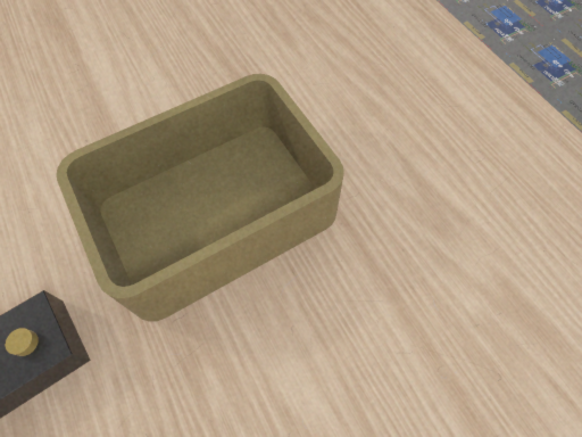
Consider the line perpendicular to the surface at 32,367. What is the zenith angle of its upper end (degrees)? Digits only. 0
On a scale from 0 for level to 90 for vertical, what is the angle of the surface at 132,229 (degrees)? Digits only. 0
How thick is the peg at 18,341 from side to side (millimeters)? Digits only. 15
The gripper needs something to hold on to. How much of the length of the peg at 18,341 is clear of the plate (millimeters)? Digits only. 7
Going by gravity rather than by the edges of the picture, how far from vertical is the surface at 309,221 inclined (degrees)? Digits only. 0
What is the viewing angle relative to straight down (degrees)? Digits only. 27
